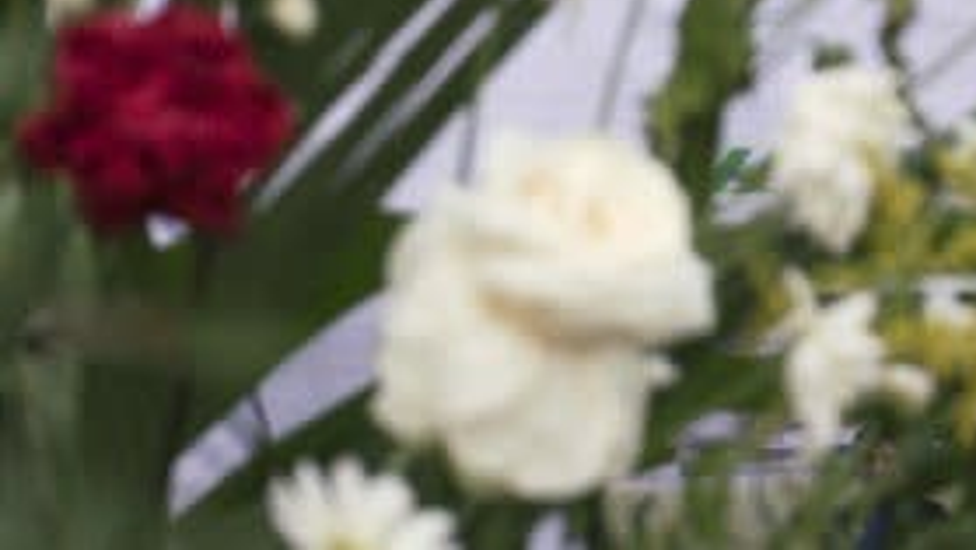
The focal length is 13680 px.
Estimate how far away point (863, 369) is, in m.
2.488
